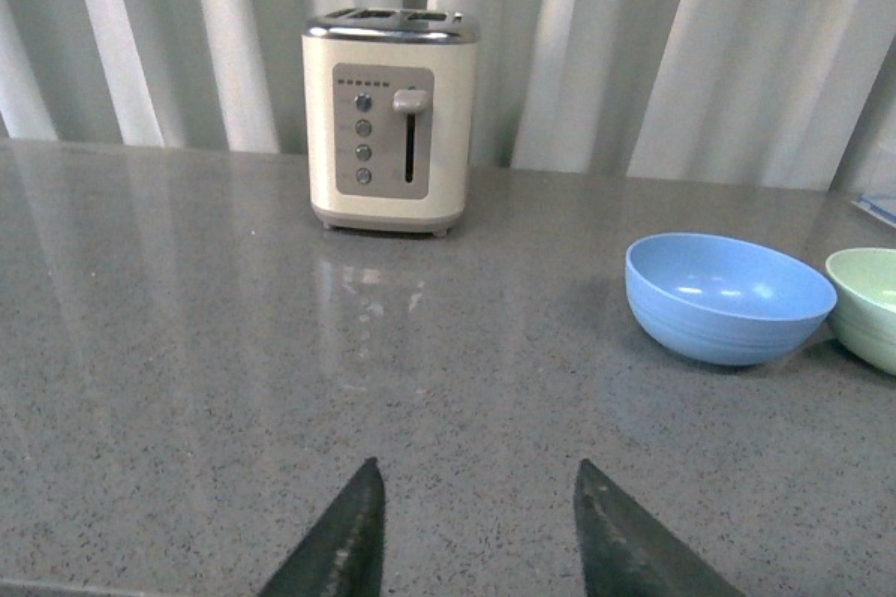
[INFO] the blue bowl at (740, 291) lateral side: Right
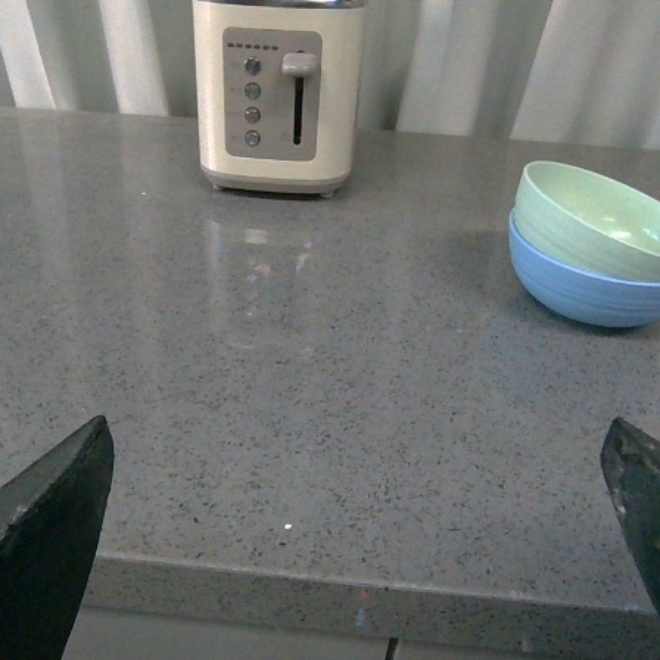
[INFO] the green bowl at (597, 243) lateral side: Right
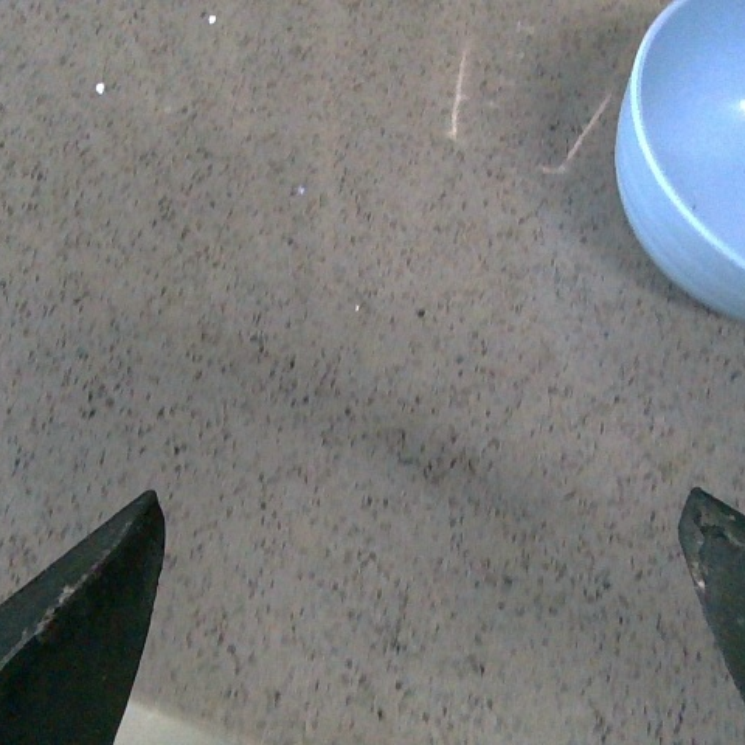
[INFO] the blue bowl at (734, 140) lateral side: Right
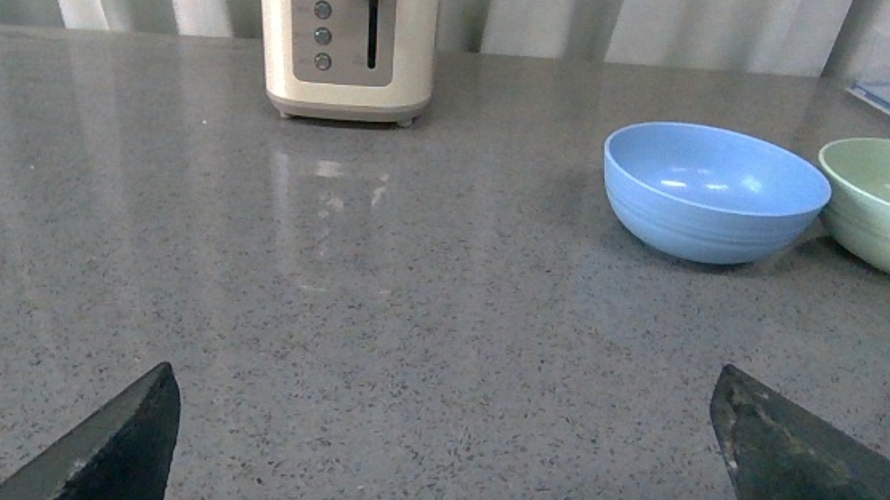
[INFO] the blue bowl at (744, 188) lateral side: Right
